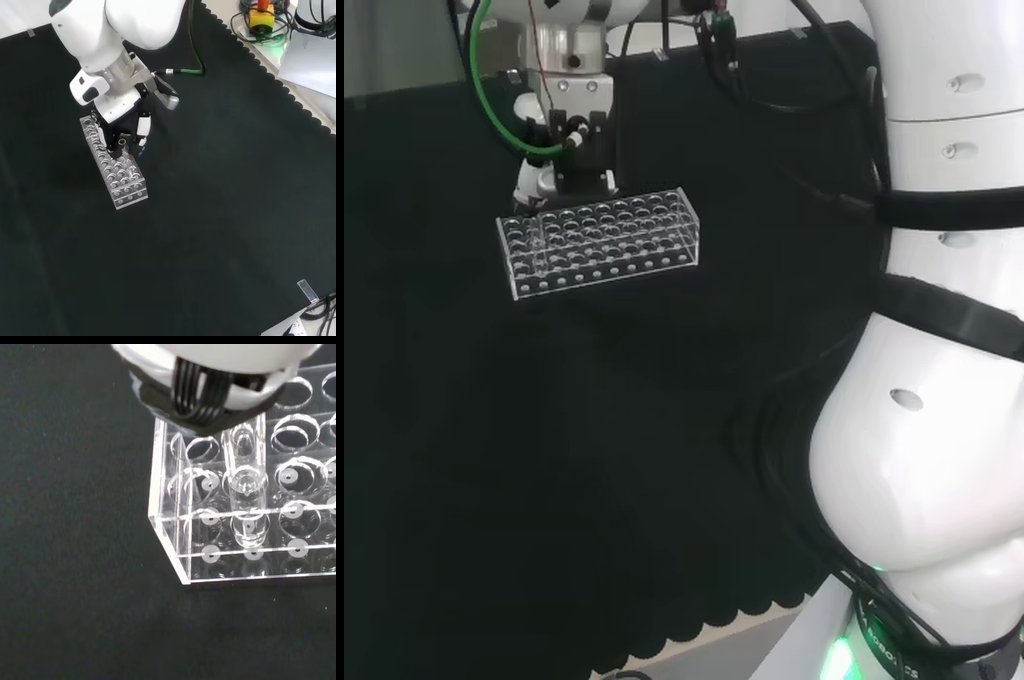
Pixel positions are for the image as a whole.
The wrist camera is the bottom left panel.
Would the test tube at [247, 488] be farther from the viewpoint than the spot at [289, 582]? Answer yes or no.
No
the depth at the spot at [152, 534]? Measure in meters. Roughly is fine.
0.26 meters
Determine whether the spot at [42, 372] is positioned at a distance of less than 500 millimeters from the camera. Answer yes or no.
Yes
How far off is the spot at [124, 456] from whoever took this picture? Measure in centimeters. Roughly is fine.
30 centimeters
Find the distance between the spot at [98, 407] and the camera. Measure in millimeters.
331 millimeters
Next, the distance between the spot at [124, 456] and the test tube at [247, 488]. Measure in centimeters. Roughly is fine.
14 centimeters
